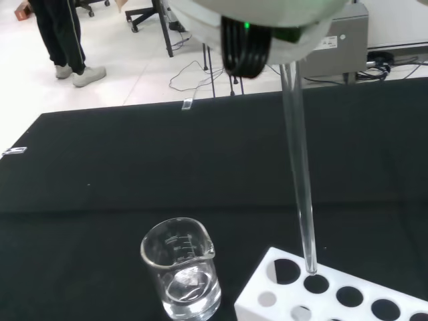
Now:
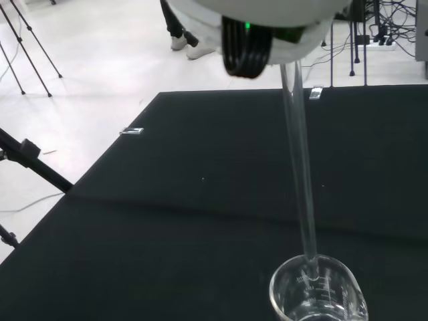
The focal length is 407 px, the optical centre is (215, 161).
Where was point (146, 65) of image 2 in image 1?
[29, 94]
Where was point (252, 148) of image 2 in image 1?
[133, 154]
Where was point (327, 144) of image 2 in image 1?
[197, 144]
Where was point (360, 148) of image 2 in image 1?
[223, 145]
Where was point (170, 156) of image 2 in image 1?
[56, 168]
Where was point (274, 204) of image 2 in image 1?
[154, 197]
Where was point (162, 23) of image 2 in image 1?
[45, 53]
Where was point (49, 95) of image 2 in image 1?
out of view
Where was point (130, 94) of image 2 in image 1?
[14, 125]
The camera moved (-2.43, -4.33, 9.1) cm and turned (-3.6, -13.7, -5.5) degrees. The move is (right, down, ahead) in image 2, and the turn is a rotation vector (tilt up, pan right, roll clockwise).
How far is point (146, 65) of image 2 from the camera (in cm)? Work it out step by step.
Same point in image 1: (29, 94)
Lens distortion: small
Corrected for the turn = (29, 94) rotated by (3.6, 13.7, 5.5) degrees = (143, 61)
Disparity in y = 61 − 65 = -4 px, too small to triangulate
Estimated depth ≈ 303.6 cm
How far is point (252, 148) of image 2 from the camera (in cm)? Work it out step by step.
Same point in image 1: (133, 154)
Lens distortion: small
Corrected for the turn = (133, 154) rotated by (3.6, 13.7, 5.5) degrees = (233, 126)
Disparity in y = 126 − 148 = -22 px
Pixels from centre = 126 − 161 = -35 px
Depth = (focal length × move down − pixels from centre × move ahead) / disparity = (407 × (-4.33) − (-35) × 9.1) / (-22) = (-1762.31 − (-318.5)) / (-22) = -1443.81 / (-22) = 65.6 cm
